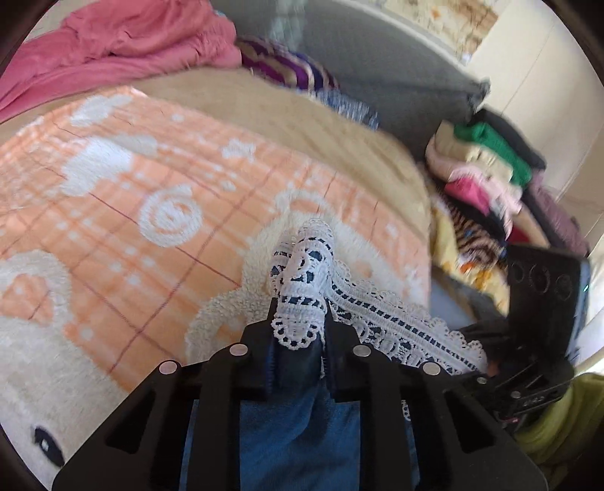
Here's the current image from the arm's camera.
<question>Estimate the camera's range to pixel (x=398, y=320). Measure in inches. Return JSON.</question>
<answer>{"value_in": 4.6}</answer>
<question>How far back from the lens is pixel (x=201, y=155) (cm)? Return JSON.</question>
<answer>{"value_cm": 25.0}</answer>
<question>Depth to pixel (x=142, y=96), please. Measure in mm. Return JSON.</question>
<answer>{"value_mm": 295}</answer>
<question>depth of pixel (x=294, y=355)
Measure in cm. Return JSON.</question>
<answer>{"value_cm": 8.0}</answer>
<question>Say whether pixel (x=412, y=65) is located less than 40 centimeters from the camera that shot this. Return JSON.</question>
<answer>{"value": false}</answer>
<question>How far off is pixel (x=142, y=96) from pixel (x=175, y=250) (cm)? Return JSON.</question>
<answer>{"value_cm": 38.0}</answer>
